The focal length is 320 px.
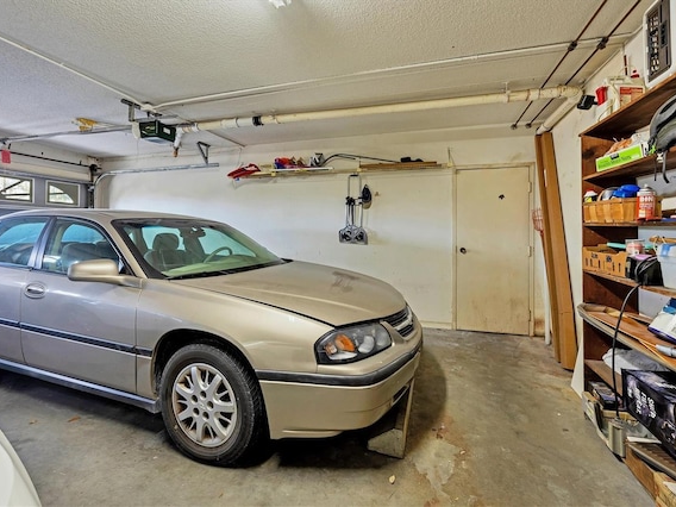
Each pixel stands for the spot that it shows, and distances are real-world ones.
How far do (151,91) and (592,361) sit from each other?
13.9ft

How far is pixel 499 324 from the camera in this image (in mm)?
3977

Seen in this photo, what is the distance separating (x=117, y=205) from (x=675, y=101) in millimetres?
7043

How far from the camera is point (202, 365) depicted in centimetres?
160

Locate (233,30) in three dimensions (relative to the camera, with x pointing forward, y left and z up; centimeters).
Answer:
(208, 68, 145)

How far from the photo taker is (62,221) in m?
2.13

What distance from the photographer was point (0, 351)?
212 cm

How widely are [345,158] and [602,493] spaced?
3940 mm

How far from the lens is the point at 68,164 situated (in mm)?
5457

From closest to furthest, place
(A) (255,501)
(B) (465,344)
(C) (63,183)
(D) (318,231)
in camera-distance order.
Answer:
(A) (255,501) → (B) (465,344) → (D) (318,231) → (C) (63,183)

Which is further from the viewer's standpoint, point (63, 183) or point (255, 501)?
point (63, 183)

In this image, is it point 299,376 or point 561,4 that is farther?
point 561,4

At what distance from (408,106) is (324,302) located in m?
2.37

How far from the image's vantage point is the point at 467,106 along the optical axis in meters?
3.26

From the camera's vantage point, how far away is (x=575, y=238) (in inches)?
117

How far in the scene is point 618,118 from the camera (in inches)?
76.7

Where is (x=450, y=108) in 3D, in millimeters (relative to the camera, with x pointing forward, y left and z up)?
(3371, -1173, 1512)

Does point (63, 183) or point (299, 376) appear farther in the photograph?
point (63, 183)

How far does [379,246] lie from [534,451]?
2896 millimetres

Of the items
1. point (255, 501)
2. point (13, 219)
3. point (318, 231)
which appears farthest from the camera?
point (318, 231)

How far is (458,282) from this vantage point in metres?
4.10

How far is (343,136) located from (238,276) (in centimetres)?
309

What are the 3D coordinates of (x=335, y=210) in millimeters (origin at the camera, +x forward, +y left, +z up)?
(4511, 44, 612)
